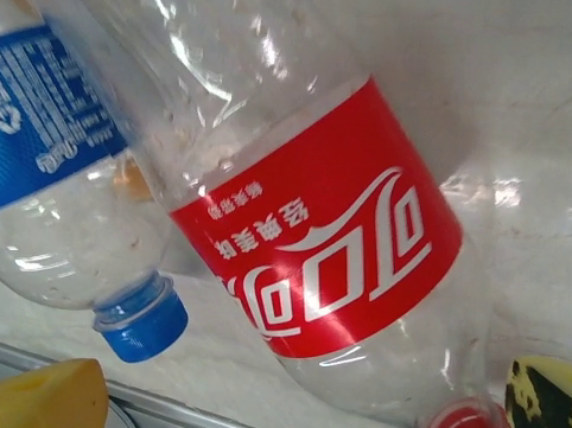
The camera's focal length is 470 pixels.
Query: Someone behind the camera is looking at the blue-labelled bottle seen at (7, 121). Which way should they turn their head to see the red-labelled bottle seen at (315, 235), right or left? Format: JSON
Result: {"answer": "right"}
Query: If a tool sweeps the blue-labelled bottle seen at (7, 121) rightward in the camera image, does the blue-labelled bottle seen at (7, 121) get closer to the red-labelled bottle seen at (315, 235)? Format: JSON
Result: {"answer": "yes"}
